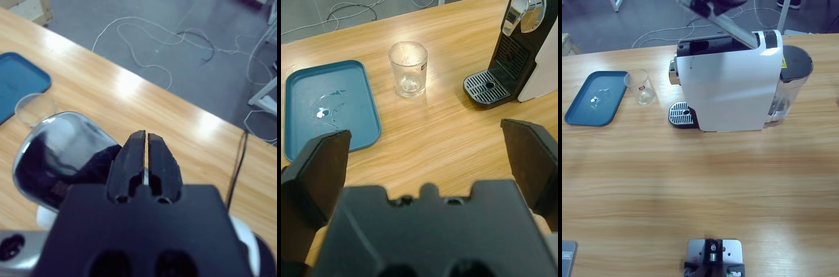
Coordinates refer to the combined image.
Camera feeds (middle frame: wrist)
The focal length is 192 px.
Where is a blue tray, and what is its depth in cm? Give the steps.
Position in the image: (328, 110)
Opposite edges: (284, 116), (374, 102)
Size in pixels = √((374 - 284)² + (116 - 102)²) = 91 px
True size ≈ 17.4 cm
Depth = focal length · true size / size in pixels = 192 · 17.4 / 91 = 36.7 cm
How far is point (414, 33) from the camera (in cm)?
51.9
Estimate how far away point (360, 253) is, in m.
0.043
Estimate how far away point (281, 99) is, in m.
0.404
